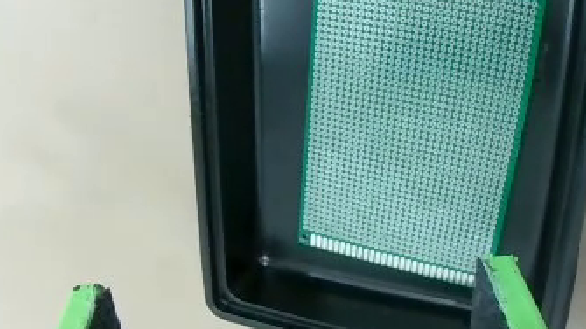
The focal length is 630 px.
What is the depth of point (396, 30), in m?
0.215
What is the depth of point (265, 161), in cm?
25.0
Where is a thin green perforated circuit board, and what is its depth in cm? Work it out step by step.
Location: (424, 49)
Opposite edges: (308, 102), (520, 136)
Span in the image = sqrt((520 - 308)**2 + (136 - 102)**2) = 215 px
Physical span ~ 7.8 cm
Distance = focal length * physical span / span in the image = 630 * 7.8 / 215 = 22.9 cm
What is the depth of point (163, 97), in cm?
26.2
